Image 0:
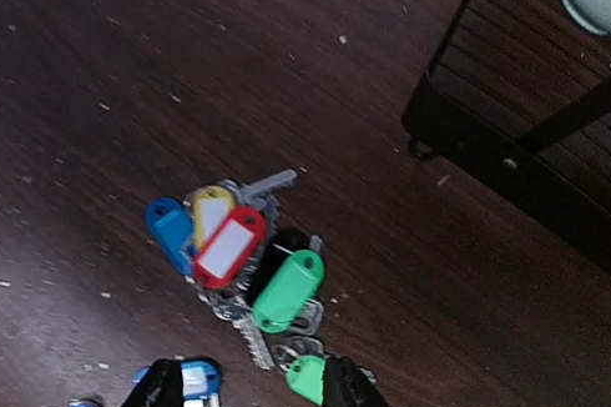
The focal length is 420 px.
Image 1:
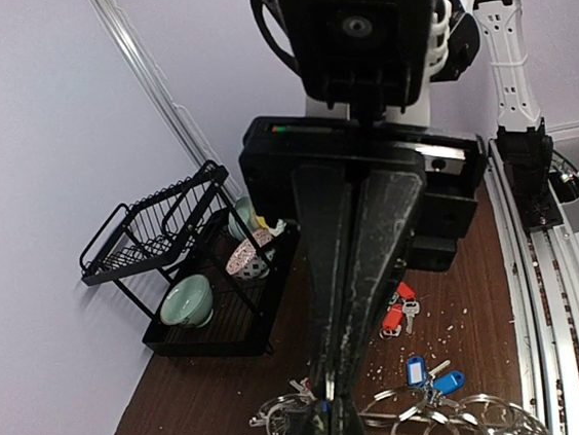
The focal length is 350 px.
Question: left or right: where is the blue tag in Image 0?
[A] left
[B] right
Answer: [A]

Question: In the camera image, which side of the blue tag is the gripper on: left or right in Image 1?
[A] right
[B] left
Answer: [B]

